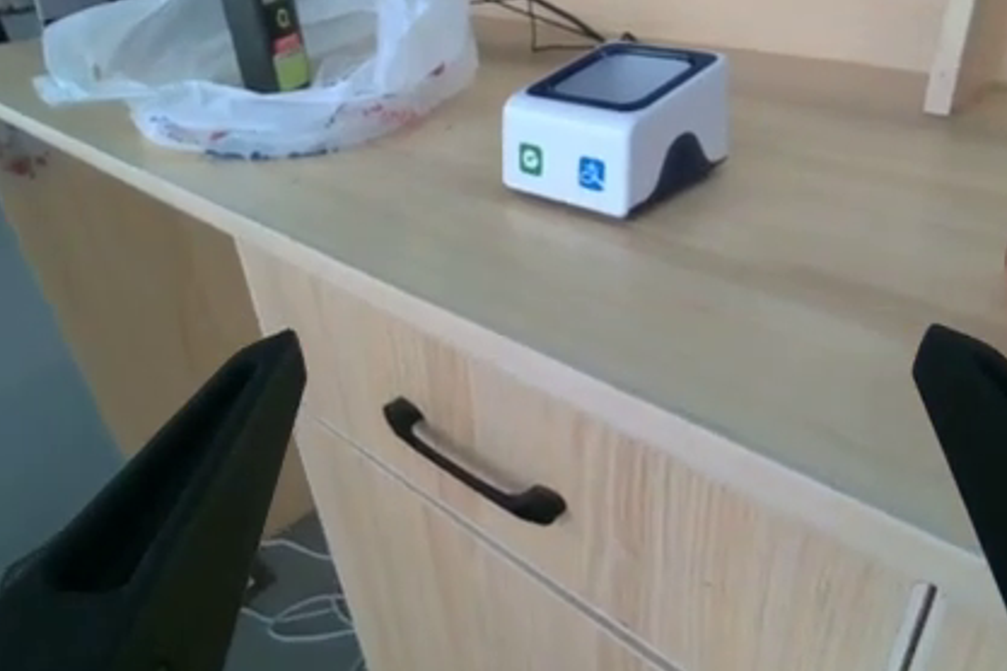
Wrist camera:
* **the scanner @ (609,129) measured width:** 13.6 cm
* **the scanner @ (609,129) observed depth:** 41.8 cm
